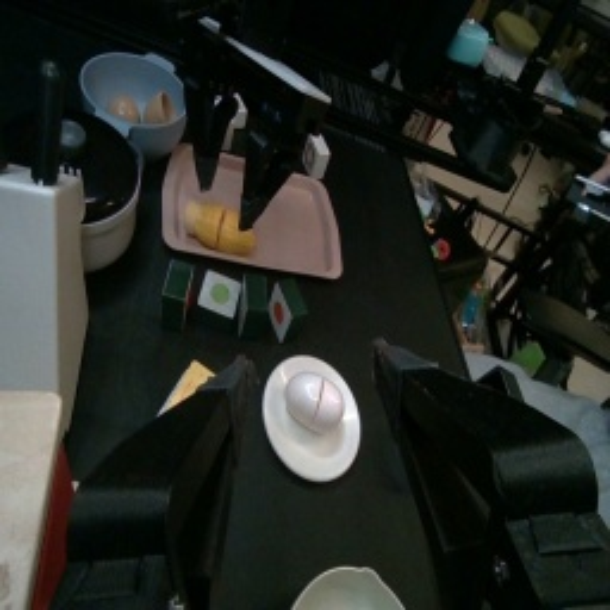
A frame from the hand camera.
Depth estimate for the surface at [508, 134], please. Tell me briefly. Its depth is about 72.6cm.
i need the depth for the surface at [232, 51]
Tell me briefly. About 29.8cm from the camera.
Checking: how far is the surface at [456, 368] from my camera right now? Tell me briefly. About 52.7cm.
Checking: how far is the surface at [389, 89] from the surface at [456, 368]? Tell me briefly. About 43.5cm apart.
